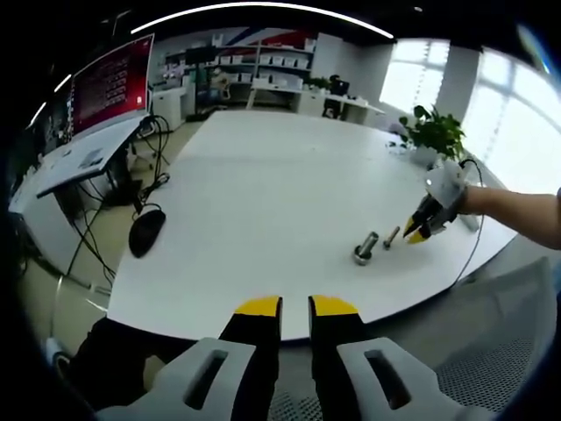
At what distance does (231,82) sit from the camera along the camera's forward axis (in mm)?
3131

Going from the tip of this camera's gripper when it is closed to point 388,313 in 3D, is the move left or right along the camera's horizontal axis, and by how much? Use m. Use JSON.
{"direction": "right", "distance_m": 0.170}

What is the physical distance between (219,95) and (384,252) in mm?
4293

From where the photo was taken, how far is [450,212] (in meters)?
0.26

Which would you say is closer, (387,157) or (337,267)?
(337,267)

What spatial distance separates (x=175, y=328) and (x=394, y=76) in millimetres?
5133

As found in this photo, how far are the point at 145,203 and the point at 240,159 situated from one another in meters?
0.32

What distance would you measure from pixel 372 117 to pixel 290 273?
375.4cm

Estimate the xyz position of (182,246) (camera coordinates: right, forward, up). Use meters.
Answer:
(-0.201, 0.298, -0.059)

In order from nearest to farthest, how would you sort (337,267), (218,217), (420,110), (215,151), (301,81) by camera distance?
1. (337,267)
2. (218,217)
3. (215,151)
4. (420,110)
5. (301,81)

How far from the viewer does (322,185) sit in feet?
1.65

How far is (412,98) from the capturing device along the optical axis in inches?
111.92

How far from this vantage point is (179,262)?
27.2cm

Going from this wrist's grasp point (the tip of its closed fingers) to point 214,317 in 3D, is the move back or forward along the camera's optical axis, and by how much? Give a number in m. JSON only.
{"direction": "forward", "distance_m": 0.096}

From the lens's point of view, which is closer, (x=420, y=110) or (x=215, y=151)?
(x=215, y=151)

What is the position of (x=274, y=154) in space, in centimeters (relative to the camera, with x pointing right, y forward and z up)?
(-5.6, 60.3, 20.0)

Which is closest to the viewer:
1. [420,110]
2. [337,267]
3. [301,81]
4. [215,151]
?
[337,267]

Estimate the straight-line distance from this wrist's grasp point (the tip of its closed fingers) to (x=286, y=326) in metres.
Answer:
0.15

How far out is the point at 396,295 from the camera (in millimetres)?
282

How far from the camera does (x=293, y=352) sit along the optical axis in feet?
0.67

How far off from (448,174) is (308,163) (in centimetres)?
43.1

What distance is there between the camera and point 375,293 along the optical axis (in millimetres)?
283

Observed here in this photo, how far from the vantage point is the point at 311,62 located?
10.946 ft

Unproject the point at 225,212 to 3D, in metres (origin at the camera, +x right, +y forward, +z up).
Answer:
(-0.139, 0.376, 0.003)

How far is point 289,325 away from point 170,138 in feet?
10.39

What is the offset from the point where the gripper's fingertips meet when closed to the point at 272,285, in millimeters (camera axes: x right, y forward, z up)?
(-28, 152, -62)

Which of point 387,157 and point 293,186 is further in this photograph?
point 387,157
